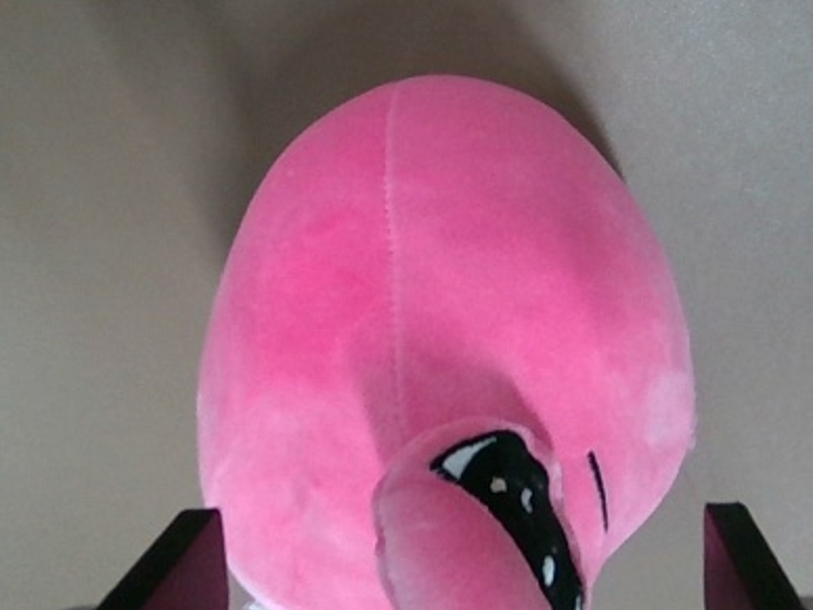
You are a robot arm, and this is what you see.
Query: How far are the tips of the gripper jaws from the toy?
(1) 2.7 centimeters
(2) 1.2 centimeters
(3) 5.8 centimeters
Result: 1
